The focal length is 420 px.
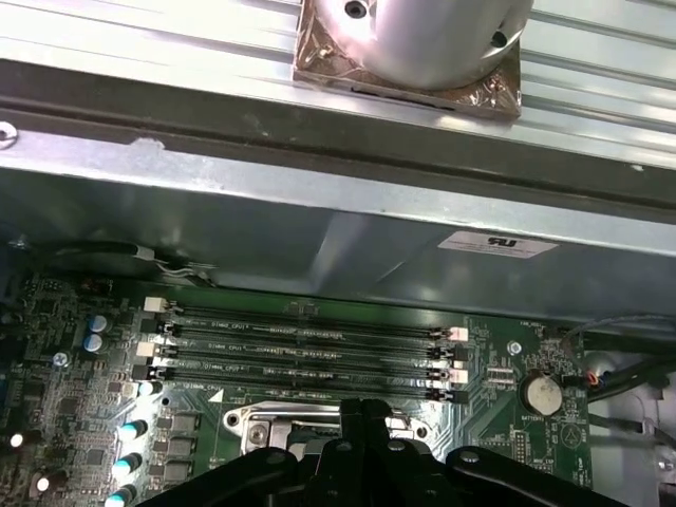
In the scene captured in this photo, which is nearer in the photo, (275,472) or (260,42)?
(275,472)

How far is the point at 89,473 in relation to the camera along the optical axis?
0.608 ft

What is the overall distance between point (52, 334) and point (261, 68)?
200 mm

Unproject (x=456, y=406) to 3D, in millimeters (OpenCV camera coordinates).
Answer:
(63, 77, 218)

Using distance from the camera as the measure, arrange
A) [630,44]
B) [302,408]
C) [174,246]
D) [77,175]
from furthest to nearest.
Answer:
[630,44] > [302,408] > [174,246] > [77,175]

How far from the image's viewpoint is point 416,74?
0.270m

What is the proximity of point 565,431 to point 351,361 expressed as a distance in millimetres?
124

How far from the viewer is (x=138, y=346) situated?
0.604ft

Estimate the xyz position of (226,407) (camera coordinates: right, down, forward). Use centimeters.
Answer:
(-5.2, 7.2, 20.1)

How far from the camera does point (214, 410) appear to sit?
200 mm

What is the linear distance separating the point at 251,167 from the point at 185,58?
24.2 cm

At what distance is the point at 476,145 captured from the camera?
3.13 inches

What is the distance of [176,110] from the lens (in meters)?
0.072

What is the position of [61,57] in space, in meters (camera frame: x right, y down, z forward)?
(-0.169, -0.124, 0.255)

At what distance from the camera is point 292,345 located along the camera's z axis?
0.211 m

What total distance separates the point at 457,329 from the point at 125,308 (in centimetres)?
16.5

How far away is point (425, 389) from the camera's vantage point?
0.705ft

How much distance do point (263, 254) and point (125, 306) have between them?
0.091 metres

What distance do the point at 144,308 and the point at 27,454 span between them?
81mm

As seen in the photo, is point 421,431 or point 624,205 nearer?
point 624,205

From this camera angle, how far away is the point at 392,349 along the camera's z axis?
8.58 inches

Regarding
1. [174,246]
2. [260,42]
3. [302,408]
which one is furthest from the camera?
[260,42]

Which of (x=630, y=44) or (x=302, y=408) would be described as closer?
(x=302, y=408)
